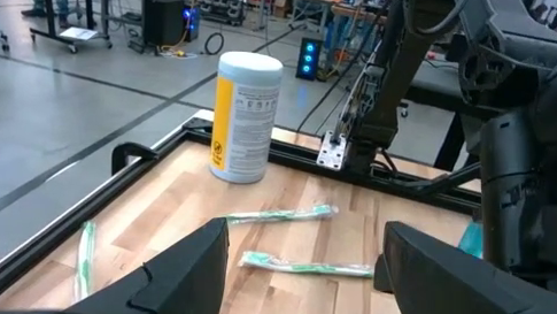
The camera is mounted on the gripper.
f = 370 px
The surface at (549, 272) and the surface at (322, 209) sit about 0.43 metres from each other.
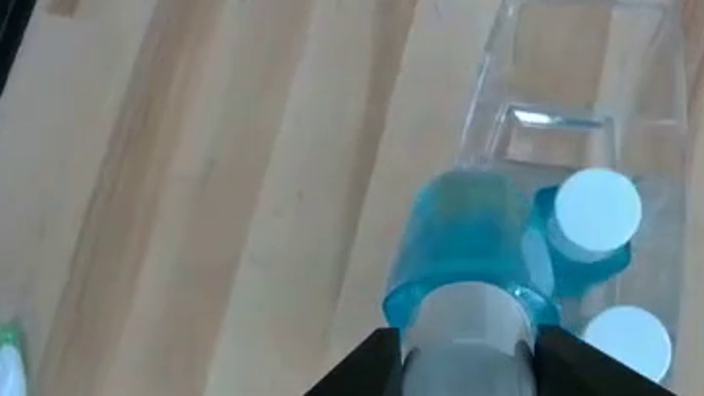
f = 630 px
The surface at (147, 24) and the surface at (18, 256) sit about 0.12 metres from each other.
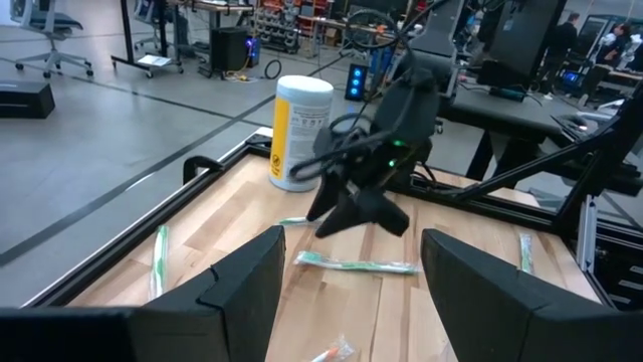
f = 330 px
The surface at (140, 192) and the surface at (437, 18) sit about 2.07 metres from each other.
